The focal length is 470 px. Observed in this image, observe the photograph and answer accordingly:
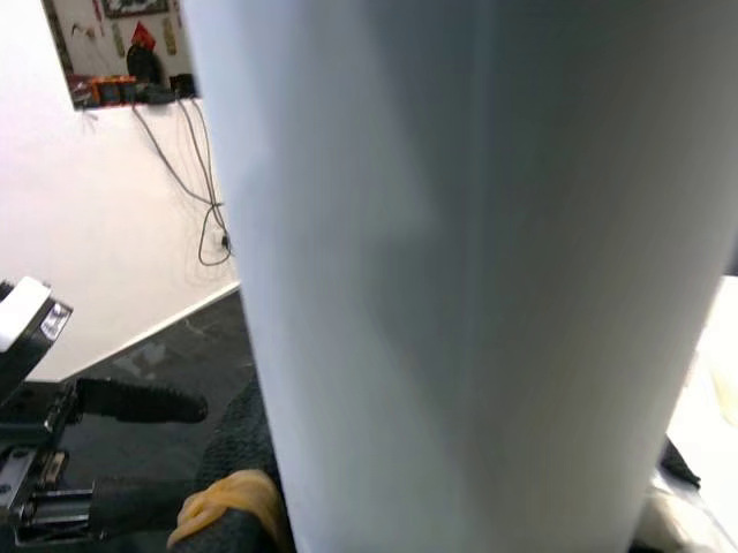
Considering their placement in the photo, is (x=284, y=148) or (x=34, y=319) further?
(x=34, y=319)

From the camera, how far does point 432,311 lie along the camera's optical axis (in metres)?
0.058

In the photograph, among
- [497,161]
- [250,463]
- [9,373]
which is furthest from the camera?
[9,373]

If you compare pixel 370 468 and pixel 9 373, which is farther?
pixel 9 373

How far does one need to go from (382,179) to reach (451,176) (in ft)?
0.044

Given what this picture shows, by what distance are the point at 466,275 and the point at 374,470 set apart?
0.030m

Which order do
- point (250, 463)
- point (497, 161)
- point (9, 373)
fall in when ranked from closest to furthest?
point (497, 161), point (250, 463), point (9, 373)

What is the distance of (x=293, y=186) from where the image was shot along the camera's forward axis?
0.204 ft

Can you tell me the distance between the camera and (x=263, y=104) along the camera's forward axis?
0.200 feet

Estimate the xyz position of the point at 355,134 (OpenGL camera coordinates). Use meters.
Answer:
(-0.002, 0.016, -0.056)

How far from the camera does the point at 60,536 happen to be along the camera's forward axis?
0.220 metres

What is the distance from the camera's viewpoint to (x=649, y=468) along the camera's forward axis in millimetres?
66

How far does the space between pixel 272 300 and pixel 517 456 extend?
0.038 meters

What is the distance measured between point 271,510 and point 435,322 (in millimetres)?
45

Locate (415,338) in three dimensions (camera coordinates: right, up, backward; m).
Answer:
(0.006, -0.008, -0.059)

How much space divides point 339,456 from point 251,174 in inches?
1.64

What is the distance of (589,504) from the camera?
63 millimetres

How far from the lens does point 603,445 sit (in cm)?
6.1

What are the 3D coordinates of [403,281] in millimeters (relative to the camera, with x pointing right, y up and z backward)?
(5, -2, -67)

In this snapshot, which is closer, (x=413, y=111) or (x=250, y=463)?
(x=413, y=111)

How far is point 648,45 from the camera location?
47 millimetres

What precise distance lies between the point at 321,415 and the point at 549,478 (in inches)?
1.24

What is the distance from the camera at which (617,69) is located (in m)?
0.047
